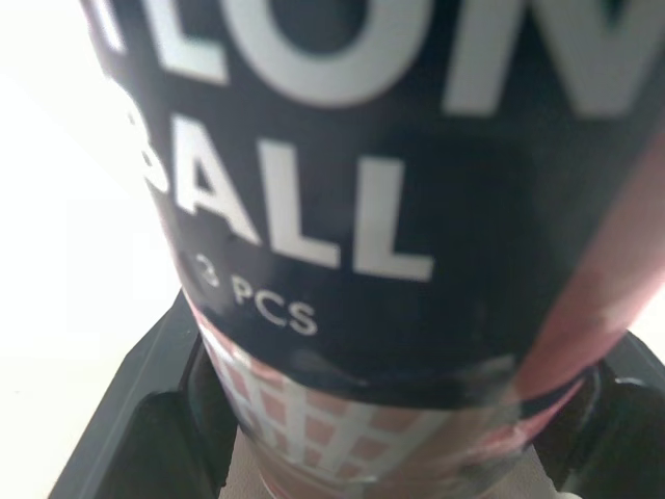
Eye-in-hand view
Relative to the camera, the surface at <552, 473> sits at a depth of 0.065 m.
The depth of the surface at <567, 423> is 0.061 m.
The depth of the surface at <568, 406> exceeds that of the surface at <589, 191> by 0.026 m.
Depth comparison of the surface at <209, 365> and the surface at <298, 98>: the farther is the surface at <209, 365>.
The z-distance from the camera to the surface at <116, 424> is 0.052 m.
